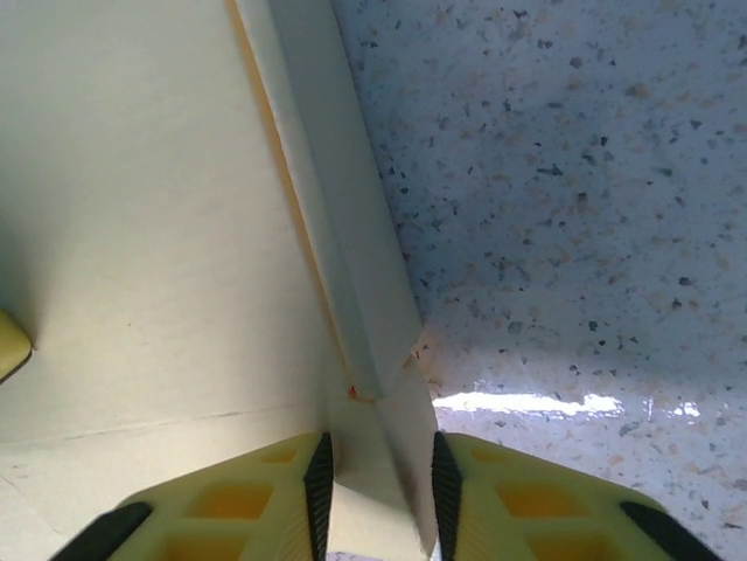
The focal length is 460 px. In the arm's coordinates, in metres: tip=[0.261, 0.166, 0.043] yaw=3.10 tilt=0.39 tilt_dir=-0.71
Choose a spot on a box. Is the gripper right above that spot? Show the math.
Box: pixel (379, 468)
Spot straight below the gripper: (386, 446)
Error right in the picture ≈ -0.002 m
Error up in the picture ≈ -0.005 m
Picture right, in the arm's axes = (cos(yaw), sin(yaw)) = (cos(3.10), sin(3.10)) = (-0.999, 0.042)
Picture up, in the arm's axes = (-sin(yaw), cos(yaw)) = (-0.042, -0.999)
Move = error right × picture right + error up × picture up = -0.002 × (-0.999, 0.042) + (-0.005) × (-0.042, -0.999) = (0.002, 0.005) m
New position = tip + move = (0.261, 0.166) + (0.002, 0.005) = (0.263, 0.171) m
Length of the move = √(0.002² + 0.005²) = 0.005 m
Lined up (within 0.02 m)? 0.005 < 0.02, so yes
